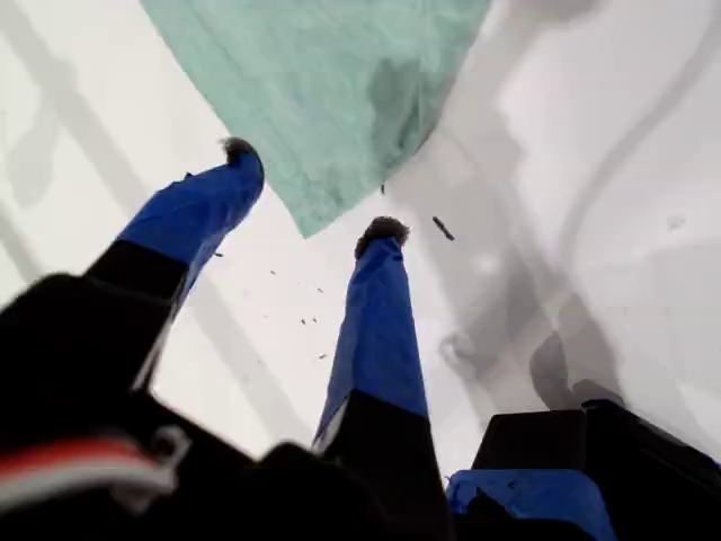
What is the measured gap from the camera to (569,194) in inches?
9.91

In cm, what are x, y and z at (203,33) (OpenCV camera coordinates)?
(-8.3, -12.9, 30.1)

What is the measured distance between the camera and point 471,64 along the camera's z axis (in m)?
0.251

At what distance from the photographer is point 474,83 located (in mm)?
253

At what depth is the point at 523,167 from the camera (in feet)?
0.841

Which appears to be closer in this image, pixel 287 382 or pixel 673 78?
pixel 673 78

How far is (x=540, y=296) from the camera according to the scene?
273mm

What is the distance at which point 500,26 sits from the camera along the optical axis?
0.241 meters

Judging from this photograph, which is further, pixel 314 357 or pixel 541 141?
pixel 314 357

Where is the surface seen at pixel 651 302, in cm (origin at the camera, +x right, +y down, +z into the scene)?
(13.1, 1.4, 24.7)

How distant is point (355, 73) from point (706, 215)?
16.7cm

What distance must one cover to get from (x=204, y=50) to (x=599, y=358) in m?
0.261

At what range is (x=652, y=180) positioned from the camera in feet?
0.765

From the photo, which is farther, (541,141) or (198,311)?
(198,311)

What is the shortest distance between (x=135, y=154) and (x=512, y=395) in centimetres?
26.8

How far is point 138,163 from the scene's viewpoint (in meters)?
0.352

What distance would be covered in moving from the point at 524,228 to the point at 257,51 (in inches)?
6.49

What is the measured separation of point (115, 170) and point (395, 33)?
8.23 inches

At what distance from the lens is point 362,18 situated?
0.260m

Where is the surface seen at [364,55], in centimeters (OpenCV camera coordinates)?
(0.3, -10.4, 26.7)

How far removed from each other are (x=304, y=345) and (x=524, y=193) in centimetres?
16.5
